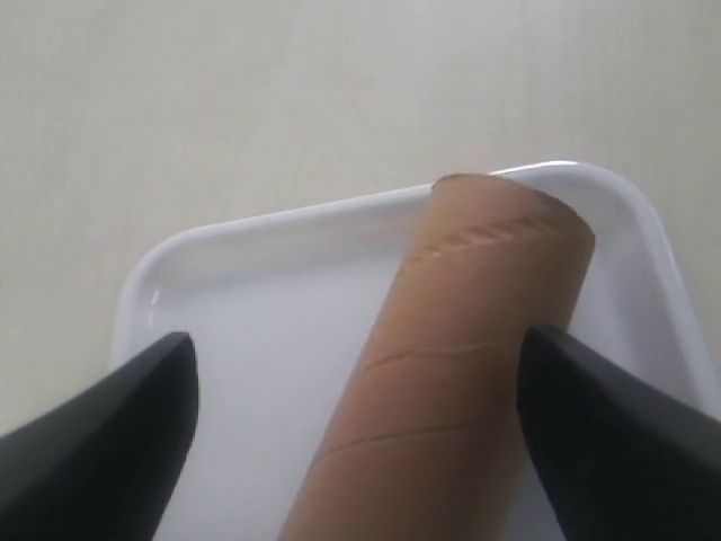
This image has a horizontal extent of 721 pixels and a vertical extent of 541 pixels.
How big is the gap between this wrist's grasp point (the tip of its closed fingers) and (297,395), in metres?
0.079

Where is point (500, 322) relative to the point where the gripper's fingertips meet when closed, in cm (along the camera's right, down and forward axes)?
(3.2, -1.4, 1.0)

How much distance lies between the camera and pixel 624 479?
75 millimetres

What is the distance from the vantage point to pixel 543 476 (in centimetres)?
10.4

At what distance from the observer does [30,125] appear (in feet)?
0.948

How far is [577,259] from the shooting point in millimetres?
137

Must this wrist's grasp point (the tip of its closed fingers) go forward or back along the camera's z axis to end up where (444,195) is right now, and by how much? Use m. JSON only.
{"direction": "forward", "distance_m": 0.033}

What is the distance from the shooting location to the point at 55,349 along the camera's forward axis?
0.747 ft

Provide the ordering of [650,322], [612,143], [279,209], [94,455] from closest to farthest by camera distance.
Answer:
[94,455], [650,322], [612,143], [279,209]

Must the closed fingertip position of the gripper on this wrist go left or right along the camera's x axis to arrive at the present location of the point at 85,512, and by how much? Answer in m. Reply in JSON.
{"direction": "left", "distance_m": 0.034}

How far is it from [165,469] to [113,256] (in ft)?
0.541

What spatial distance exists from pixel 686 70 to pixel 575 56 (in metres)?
0.039

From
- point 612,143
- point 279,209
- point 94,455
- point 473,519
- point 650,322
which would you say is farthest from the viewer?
point 279,209

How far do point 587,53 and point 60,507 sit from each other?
0.731ft

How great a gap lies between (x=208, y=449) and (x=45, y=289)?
0.110 metres

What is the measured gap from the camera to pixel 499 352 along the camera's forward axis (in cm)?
12.7

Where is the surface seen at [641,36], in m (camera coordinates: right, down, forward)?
(0.108, -0.079, 0.214)

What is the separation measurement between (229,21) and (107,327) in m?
0.160

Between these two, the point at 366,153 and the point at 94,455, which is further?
the point at 366,153

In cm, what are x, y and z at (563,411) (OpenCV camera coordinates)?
(3.5, 2.8, 9.5)

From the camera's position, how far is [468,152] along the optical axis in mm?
214

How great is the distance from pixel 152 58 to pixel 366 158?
137 millimetres

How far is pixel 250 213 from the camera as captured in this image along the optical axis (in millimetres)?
228

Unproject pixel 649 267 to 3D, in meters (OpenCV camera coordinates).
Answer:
(0.092, 0.007, 0.177)

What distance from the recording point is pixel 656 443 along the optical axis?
7.2cm

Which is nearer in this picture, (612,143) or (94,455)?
(94,455)

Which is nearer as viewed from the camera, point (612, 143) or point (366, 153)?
point (612, 143)
